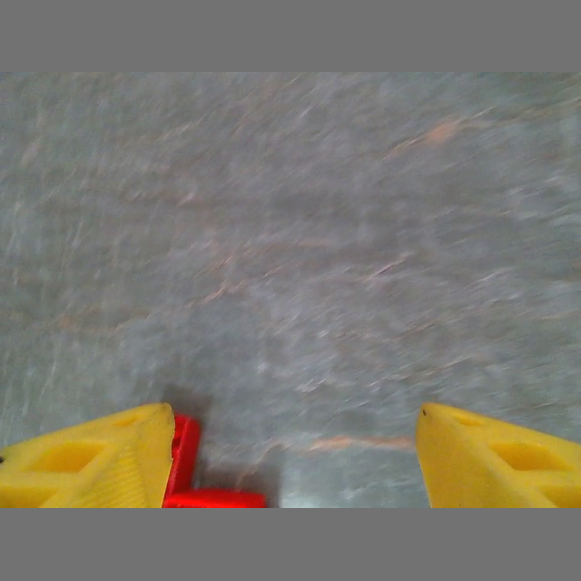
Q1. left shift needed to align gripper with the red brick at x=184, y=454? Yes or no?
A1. Yes

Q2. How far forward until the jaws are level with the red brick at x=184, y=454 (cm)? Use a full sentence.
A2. Measured along the approach axis, the fingertips are short of the red brick at x=184, y=454 by 6.4 cm.

